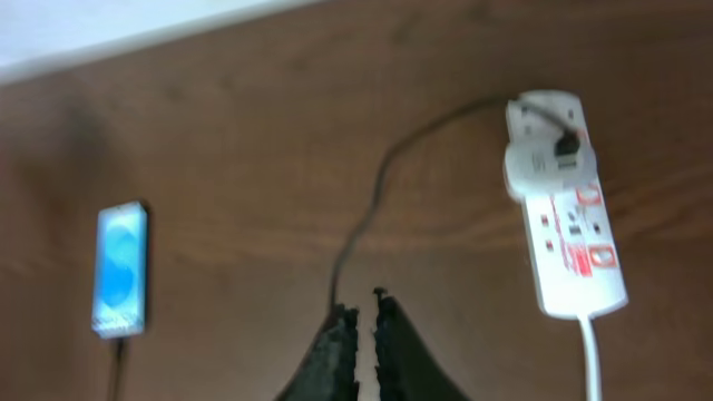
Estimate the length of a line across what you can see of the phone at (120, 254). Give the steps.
Real span ≈ 17.1 cm
Edges: (118, 337), (122, 204)
Span in pixels = √((122 - 118)² + (337 - 204)²) = 133 px
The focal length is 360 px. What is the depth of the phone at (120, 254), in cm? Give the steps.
Depth = focal length · real span / span in pixels = 360 · 17.1 / 133 = 46.3 cm
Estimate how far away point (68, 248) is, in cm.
50.0
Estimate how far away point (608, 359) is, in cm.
30.0
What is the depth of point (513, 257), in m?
0.34
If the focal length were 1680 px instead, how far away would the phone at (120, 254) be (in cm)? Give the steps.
Depth = focal length · real span / span in pixels = 1680 · 17.1 / 133 = 216.0 cm
